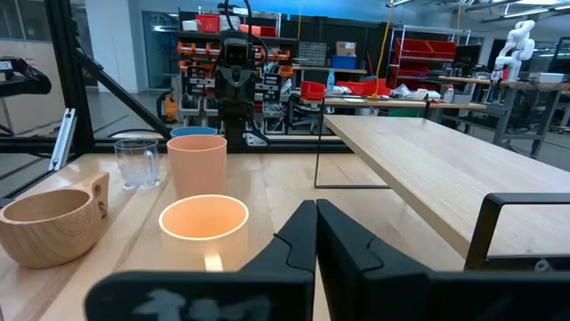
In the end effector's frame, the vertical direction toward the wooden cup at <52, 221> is down.
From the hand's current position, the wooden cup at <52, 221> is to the left.
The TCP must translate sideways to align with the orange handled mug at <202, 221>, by 10 cm to the left.
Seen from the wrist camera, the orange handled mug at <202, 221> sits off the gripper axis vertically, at 12 cm down.
